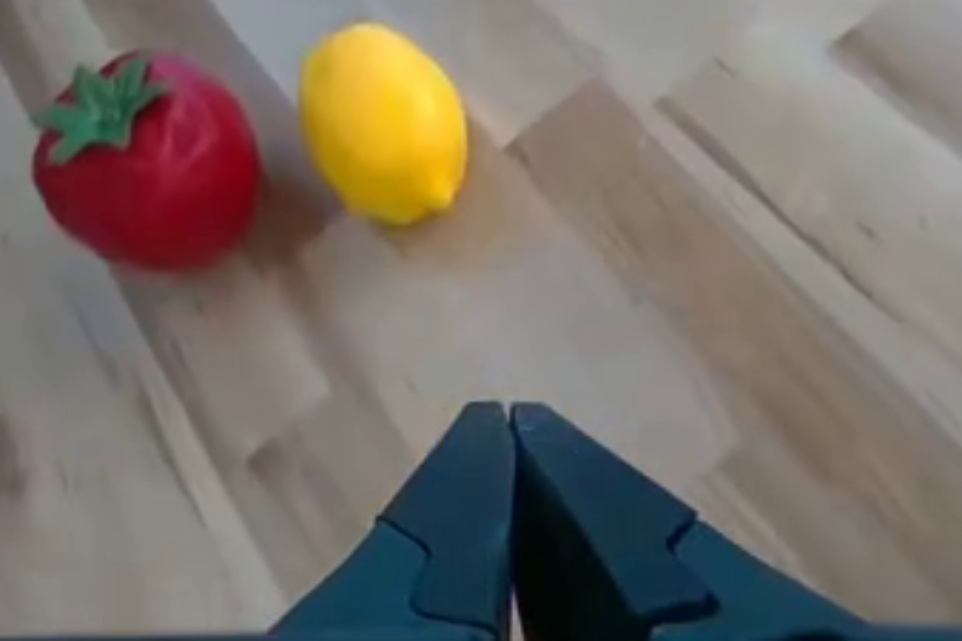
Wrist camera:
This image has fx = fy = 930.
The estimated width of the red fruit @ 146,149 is 6.5 centimetres.
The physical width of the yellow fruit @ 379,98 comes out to 4.6 centimetres.
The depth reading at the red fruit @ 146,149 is 26.2 centimetres.
